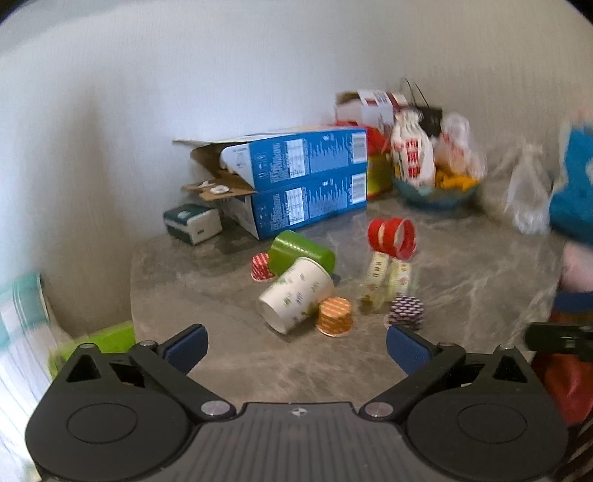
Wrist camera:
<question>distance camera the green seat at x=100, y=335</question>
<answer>Relative to the camera, the green seat at x=100, y=335 sits at a depth of 39.8 cm.</answer>
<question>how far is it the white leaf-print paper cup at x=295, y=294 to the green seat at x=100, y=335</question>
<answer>Between the white leaf-print paper cup at x=295, y=294 and the green seat at x=100, y=335, the distance is 37.3 cm.</answer>
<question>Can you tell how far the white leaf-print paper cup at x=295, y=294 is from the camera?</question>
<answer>The depth of the white leaf-print paper cup at x=295, y=294 is 32.3 cm.</answer>
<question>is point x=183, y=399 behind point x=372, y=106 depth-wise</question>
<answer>No.</answer>
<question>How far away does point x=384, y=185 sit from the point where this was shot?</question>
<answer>From the viewpoint of this photo, point x=384, y=185 is 75.1 cm away.</answer>
